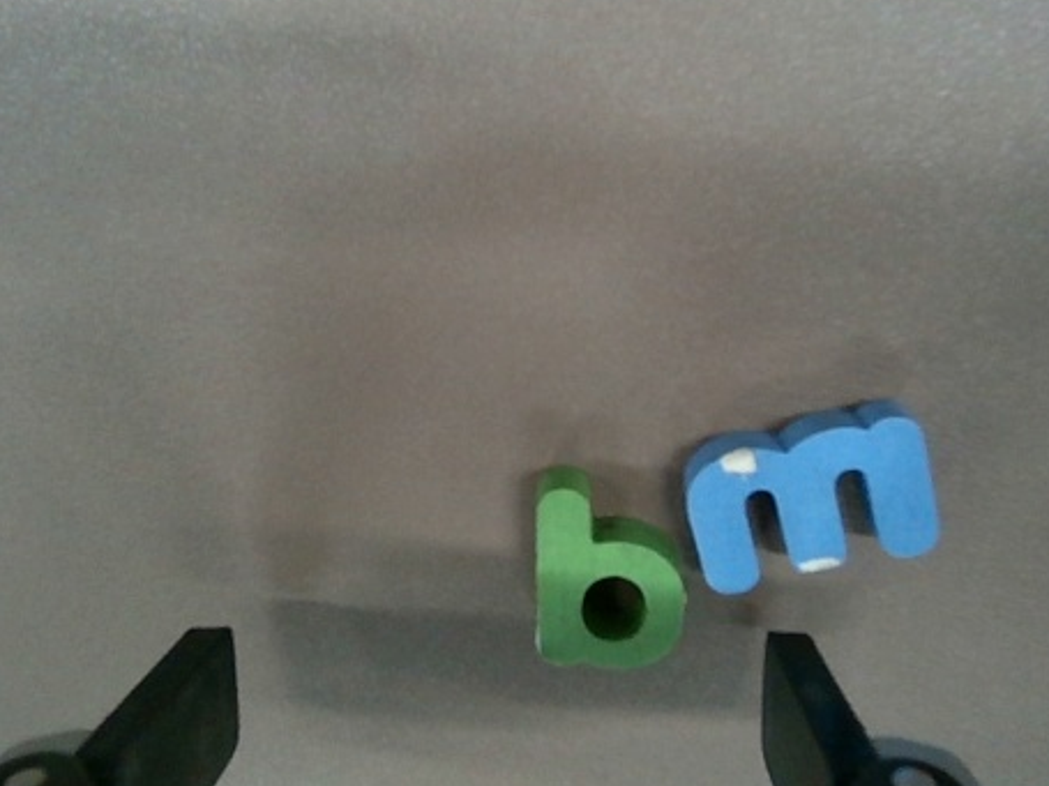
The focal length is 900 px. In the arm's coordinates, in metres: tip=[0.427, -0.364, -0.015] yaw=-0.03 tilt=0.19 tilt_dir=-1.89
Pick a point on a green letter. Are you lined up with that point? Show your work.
Green letter: at (612, 593)
Spot straight below the gripper: (499, 681)
Offset right in the image: about 0.020 m
Offset up in the image: about 0.025 m
Image right, in the arm's axes = (cos(yaw), sin(yaw)) = (cos(-0.03), sin(-0.03)) = (1.000, -0.030)
Image up, in the arm's axes = (-sin(yaw), cos(yaw)) = (0.030, 1.000)
Move = offset right * image right + offset up * image up = 0.020 * (1.000, -0.030) + 0.025 * (0.030, 1.000) = (0.021, 0.024) m
Target = tip + move = (0.427, -0.364) + (0.021, 0.024) = (0.448, -0.340) m
Distance to move = sqrt(0.021^2 + 0.024^2) = 0.032 m
Lined up (within 0.02 m)? 0.032 >= 0.02, so no
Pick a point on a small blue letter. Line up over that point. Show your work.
Small blue letter: at (874, 439)
Spot straight below the gripper: (499, 681)
Offset right in the image: about 0.059 m
Offset up in the image: about 0.054 m
Image right, in the arm's axes = (cos(yaw), sin(yaw)) = (cos(-0.03), sin(-0.03)) = (1.000, -0.030)
Image up, in the arm's axes = (-sin(yaw), cos(yaw)) = (0.030, 1.000)
Move = offset right * image right + offset up * image up = 0.059 * (1.000, -0.030) + 0.054 * (0.030, 1.000) = (0.061, 0.052) m
Target = tip + move = (0.427, -0.364) + (0.061, 0.052) = (0.488, -0.312) m
Distance to move = sqrt(0.061^2 + 0.052^2) = 0.080 m
Lined up already (within 0.02 m)? 0.080 >= 0.02, so no
